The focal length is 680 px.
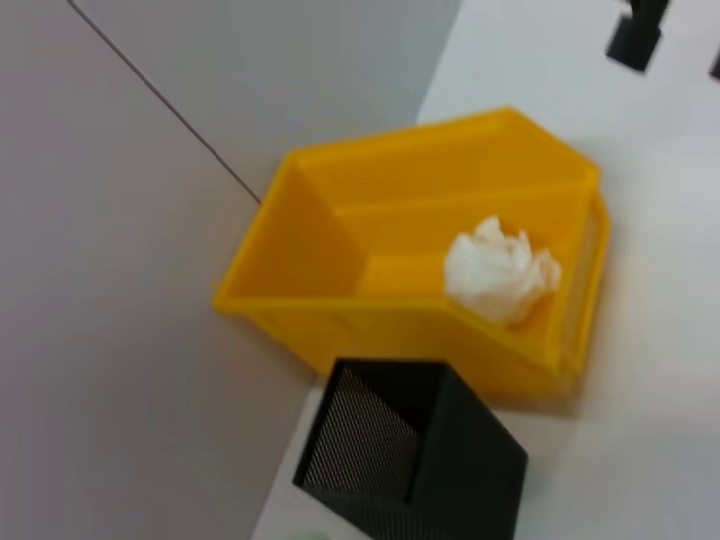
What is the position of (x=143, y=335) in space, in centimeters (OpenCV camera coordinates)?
(-12.6, 3.8, 41.7)

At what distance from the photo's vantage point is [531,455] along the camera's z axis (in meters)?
0.405

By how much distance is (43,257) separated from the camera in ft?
1.219

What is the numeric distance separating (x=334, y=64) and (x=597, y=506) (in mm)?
392

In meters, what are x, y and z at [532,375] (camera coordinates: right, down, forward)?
(0.099, 0.056, 0.377)

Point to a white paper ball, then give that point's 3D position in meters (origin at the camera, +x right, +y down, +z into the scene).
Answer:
(502, 275), at (0.095, 0.001, 0.436)

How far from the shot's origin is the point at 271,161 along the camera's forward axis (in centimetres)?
51.2

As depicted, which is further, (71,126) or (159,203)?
(159,203)

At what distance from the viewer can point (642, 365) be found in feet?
1.313

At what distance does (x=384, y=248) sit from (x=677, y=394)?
0.247 metres

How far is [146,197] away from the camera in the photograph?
42.4 centimetres

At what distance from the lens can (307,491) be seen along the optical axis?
1.115 ft

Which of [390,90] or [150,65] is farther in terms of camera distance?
[390,90]

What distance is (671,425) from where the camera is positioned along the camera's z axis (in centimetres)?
37.2

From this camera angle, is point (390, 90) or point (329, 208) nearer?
point (329, 208)

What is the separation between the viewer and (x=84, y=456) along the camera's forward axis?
386 millimetres

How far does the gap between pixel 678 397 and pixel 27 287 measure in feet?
1.163

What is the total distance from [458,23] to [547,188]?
1.208 feet

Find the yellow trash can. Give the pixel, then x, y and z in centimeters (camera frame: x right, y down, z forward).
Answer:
[296, 250], at (-4.1, -1.7, 50.9)
